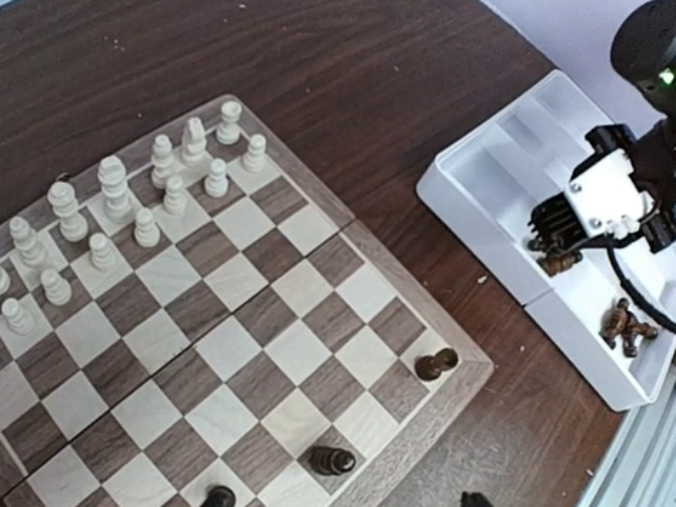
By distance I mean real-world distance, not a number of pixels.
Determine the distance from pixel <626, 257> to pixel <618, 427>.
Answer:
Roughly 17.9 centimetres
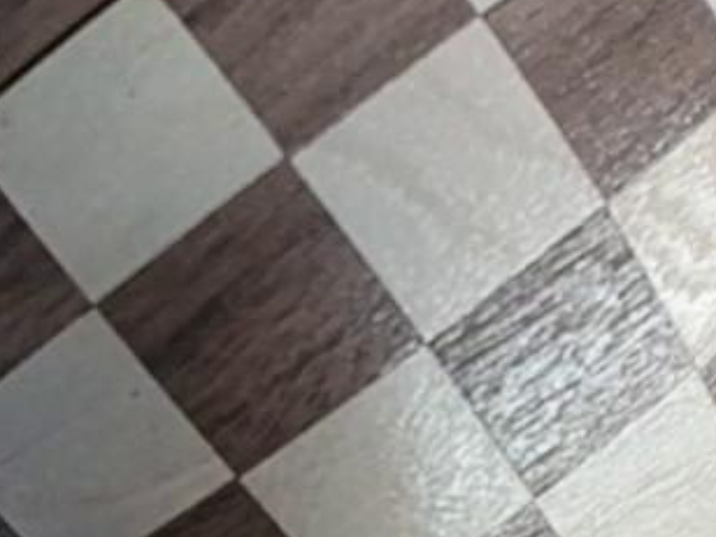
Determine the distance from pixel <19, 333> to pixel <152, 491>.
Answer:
Roughly 2.8 centimetres
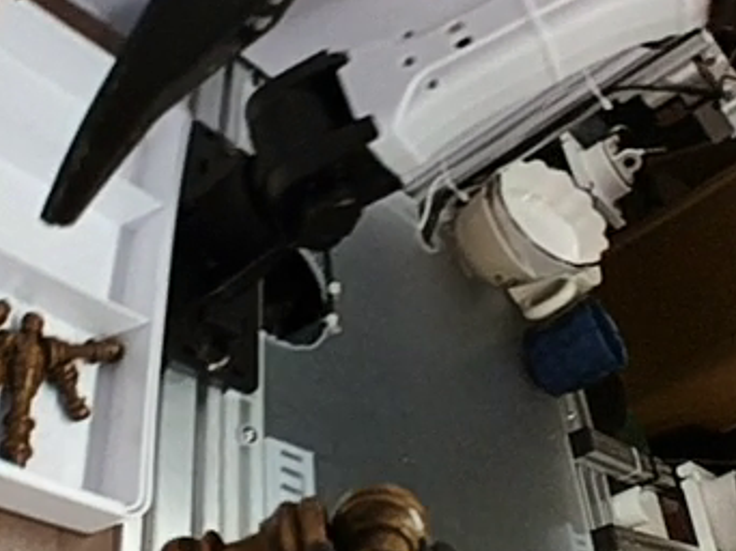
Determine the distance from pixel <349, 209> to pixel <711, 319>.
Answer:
Roughly 268.1 centimetres
